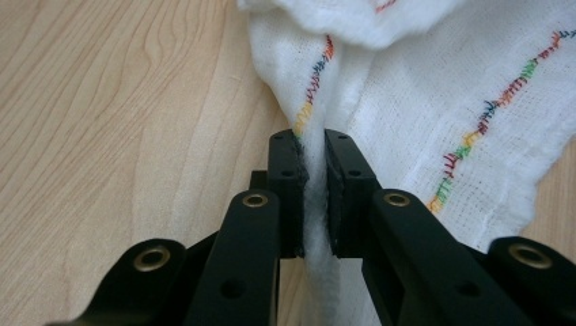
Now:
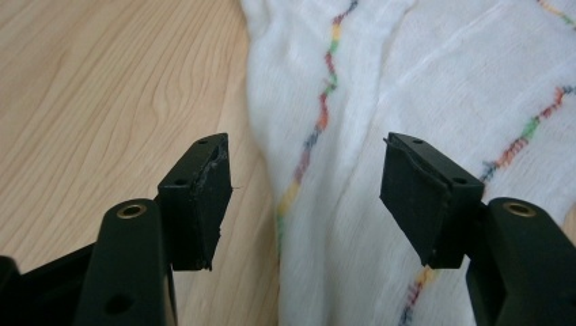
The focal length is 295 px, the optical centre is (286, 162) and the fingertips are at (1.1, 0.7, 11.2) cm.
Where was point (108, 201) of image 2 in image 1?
[99, 144]
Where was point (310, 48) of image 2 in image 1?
out of view
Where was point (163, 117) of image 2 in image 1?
[156, 61]
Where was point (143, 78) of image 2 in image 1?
[133, 22]
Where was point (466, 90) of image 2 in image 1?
[466, 34]
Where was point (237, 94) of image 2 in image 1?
[234, 39]
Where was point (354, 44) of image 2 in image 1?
out of view
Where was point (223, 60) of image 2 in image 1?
[219, 6]
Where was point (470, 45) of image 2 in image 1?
out of view
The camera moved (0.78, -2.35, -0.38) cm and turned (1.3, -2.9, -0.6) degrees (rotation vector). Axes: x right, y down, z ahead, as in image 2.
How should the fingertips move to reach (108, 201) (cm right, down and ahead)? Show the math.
In image 1: (99, 144)
Lens distortion: small
With the camera's turn undone = (99, 144) rotated by (-1.3, 2.9, 0.6) degrees = (120, 149)
Disparity in y = 149 - 201 = -52 px
Pixels from centre = 149 - 162 = -13 px
Depth = (focal length * move down - pixels from centre * move ahead) / disparity = (295 * (-2.35) - (-13) * (-0.38)) / (-52) = (-693.25 - 4.94) / (-52) = -698.19 / (-52) = 13.4 cm
Right of the camera = (x - centre x) * depth / focal length = (108 - 286) * 13.4 / 295 = -8.1 cm
Down from the camera = (y - centre y) * depth / focal length = (201 - 162) * 13.4 / 295 = 1.8 cm
Offset = (right, down, depth) - fingertips = (-8.1, 1.8, 13.4) - (1.1, 0.7, 11.2) = (-9.2, 1.1, 2.2) cm
Is that point where the fingertips would close? no
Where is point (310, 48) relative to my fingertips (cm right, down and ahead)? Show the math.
In image 1: out of view, so can't triangulate
Estimated depth ≈ 16.1 cm
Right of the camera = (x - centre x) * depth / focal length = (310 - 286) * 16.1 / 295 = 1.3 cm
Down from the camera = (y - centre y) * depth / focal length = (48 - 162) * 16.1 / 295 = -6.2 cm
Offset = (right, down, depth) - fingertips = (1.3, -6.2, 16.1) - (1.1, 0.7, 11.2) = (0.2, -6.9, 4.9) cm
Is that point where the fingertips would close? no
